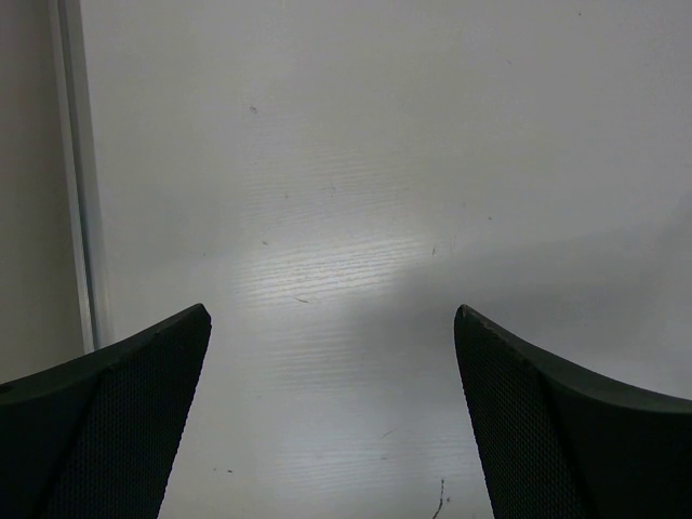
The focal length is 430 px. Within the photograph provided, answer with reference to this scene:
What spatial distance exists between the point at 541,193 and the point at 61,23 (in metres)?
0.473

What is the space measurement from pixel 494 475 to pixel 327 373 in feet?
0.823

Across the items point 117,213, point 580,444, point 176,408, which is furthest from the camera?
point 117,213

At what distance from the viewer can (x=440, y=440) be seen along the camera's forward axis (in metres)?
0.335

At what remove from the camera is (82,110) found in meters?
0.397

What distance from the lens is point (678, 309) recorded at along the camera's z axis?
31.4 centimetres

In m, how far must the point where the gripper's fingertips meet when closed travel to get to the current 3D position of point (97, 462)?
0.083

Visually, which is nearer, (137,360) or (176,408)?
(137,360)

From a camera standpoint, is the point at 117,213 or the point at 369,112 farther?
the point at 117,213

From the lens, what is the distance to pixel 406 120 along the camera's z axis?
347mm

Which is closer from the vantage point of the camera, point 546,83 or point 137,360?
point 137,360

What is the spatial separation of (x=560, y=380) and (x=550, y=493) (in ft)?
0.068

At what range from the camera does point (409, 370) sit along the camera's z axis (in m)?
0.340

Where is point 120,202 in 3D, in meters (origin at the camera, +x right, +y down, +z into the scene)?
(-0.203, -0.055, 0.379)

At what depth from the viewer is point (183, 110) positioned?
0.374 meters

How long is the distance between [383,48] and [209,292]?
253mm

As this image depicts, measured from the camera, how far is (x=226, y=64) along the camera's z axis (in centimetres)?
37.0

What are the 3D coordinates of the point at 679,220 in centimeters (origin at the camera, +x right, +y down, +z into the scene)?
(25.1, -3.3, 31.6)

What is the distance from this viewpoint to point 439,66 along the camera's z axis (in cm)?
34.5

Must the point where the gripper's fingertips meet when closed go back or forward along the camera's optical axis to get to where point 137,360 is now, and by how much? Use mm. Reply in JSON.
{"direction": "back", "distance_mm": 51}

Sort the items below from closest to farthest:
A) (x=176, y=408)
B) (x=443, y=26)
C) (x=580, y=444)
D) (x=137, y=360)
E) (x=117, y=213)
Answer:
(x=580, y=444), (x=137, y=360), (x=176, y=408), (x=443, y=26), (x=117, y=213)

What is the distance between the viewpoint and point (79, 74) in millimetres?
399

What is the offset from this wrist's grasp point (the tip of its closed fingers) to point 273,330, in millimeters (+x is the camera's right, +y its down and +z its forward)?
(-55, 39, 207)

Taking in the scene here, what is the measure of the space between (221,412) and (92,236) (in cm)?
20.1

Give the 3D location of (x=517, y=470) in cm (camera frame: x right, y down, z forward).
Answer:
(3.8, 4.5, 9.2)

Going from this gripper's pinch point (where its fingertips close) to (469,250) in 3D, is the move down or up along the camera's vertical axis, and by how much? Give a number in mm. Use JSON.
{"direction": "up", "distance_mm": 27}

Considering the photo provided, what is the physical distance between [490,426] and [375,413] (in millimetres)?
246
